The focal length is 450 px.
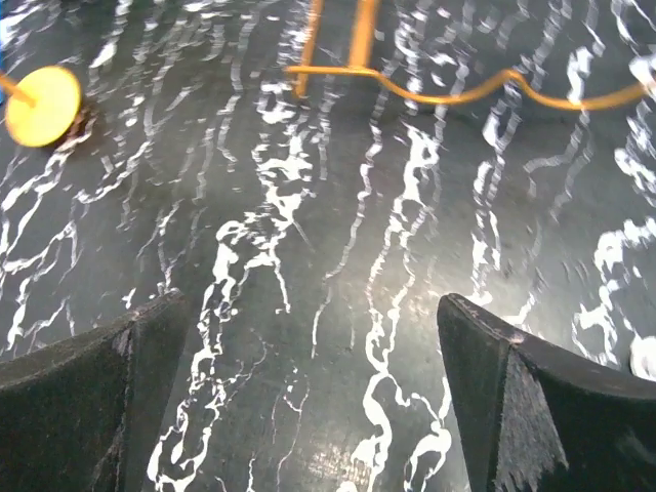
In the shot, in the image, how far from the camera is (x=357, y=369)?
323 millimetres

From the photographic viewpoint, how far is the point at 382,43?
403 mm

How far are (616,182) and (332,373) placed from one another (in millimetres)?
260

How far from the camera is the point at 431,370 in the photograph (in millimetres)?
315

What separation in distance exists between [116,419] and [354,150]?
1.013 ft

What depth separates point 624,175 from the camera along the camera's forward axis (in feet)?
1.103

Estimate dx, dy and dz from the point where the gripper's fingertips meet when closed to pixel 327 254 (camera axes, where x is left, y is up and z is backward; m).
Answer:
(-0.006, 0.012, -0.203)

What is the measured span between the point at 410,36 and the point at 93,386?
0.400 metres

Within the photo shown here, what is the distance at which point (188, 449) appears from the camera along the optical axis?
323 millimetres

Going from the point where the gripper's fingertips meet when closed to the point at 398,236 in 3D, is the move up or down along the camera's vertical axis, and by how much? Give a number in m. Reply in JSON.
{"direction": "up", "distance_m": 0.027}

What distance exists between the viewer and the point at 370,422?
12.23 inches

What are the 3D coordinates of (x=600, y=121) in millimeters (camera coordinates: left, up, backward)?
(-219, 100, -352)

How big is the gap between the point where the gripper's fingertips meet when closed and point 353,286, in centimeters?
19.4

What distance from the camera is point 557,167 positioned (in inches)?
13.61

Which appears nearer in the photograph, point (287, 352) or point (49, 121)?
point (287, 352)

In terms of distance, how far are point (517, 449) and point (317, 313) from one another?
25.6 centimetres

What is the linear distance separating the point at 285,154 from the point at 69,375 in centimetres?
31.9

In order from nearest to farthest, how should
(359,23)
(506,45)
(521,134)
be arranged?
(521,134)
(506,45)
(359,23)

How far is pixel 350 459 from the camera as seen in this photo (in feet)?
1.002

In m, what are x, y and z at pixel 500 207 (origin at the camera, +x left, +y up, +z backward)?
(-0.134, 0.030, -0.343)

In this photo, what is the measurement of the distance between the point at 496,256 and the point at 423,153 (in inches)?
4.04

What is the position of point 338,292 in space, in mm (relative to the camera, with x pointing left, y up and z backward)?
(-8, -36, -341)

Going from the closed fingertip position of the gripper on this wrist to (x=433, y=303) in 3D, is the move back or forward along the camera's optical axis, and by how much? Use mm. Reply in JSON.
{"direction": "forward", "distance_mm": 179}

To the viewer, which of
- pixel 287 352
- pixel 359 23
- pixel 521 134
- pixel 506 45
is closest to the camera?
pixel 287 352

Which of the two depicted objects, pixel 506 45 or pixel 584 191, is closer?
pixel 584 191

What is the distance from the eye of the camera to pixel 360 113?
1.264 ft

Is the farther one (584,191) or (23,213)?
(23,213)
